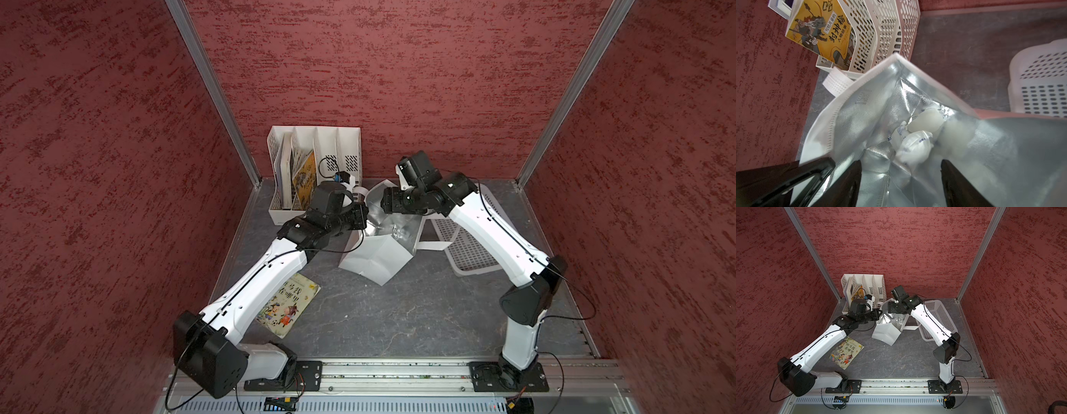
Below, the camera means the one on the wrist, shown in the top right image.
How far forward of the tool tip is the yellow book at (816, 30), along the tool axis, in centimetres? The fingertips would draw even with the yellow book at (816, 30) after a forward move of 27.5 cm.
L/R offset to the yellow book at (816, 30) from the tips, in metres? The lateral move that lines the hand up with the yellow book at (816, 30) is 0.214 m to the left.
